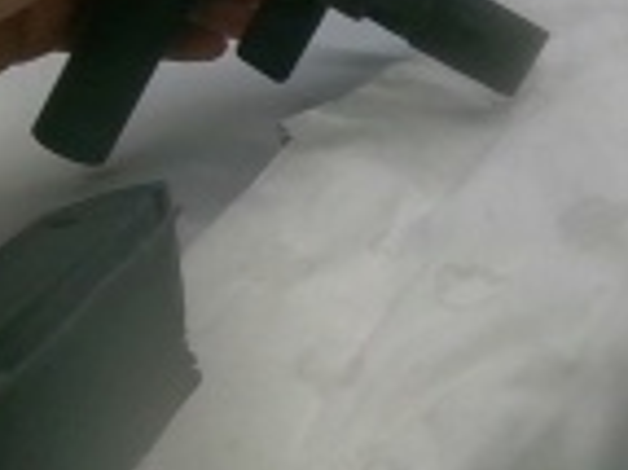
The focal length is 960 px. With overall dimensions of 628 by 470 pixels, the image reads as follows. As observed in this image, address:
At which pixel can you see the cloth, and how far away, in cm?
(524, 292), 19.1 cm

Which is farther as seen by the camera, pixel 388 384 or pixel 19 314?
pixel 388 384

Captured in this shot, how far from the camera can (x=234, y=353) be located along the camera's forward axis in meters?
0.213

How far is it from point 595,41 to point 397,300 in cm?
13.2

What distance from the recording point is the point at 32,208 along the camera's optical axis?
0.313m

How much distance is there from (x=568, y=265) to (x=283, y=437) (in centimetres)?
6.5

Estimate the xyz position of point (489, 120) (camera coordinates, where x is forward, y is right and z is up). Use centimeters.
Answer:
(27.0, 5.1, 3.3)

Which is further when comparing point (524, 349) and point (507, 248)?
point (507, 248)

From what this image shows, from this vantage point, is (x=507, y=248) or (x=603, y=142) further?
(x=603, y=142)

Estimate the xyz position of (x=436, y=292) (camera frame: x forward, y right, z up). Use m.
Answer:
(0.205, 0.027, -0.012)

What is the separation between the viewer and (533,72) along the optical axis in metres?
0.287

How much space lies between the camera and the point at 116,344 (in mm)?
81

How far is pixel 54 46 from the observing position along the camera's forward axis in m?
0.297

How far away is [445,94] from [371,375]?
12.0cm

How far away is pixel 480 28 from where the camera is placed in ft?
0.880

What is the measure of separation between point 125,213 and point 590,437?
104mm

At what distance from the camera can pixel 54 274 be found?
0.078 m

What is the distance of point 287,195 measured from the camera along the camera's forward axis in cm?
25.0
